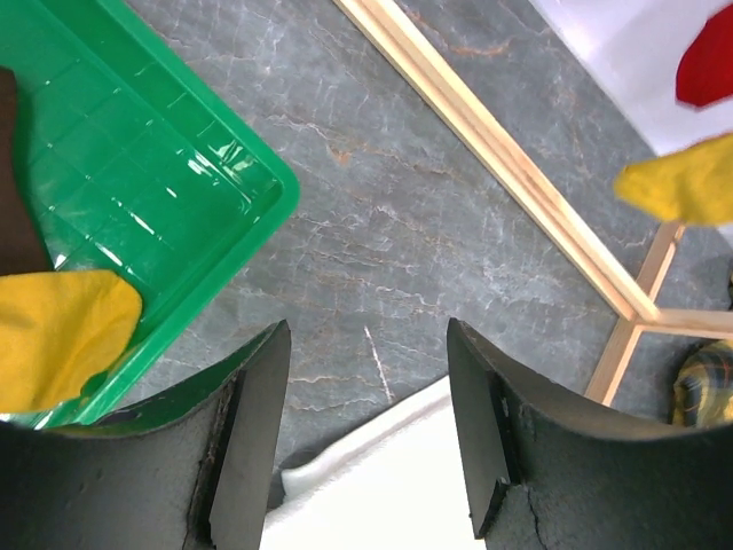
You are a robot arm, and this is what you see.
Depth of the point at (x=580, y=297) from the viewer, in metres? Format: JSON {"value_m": 0.48}
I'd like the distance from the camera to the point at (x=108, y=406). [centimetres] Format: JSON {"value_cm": 22}
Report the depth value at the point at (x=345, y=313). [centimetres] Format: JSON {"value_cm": 35}
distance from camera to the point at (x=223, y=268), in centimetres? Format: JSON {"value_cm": 25}
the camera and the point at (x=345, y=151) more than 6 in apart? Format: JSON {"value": true}
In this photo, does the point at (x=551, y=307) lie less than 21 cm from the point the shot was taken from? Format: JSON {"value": false}
